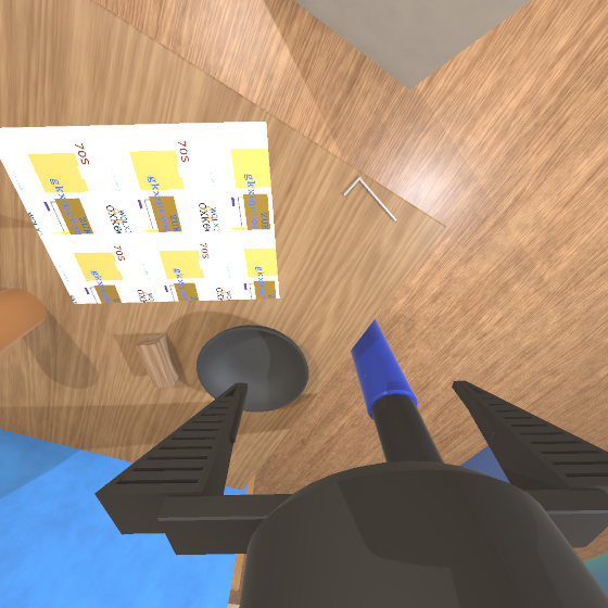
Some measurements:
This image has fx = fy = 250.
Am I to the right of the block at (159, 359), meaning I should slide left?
yes

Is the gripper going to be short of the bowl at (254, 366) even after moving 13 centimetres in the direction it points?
yes

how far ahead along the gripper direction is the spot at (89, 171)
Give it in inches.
~9.0 inches

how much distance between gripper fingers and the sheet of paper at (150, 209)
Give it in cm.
~31.6 centimetres

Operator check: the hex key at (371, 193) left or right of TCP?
right

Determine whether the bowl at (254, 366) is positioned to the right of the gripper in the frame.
no

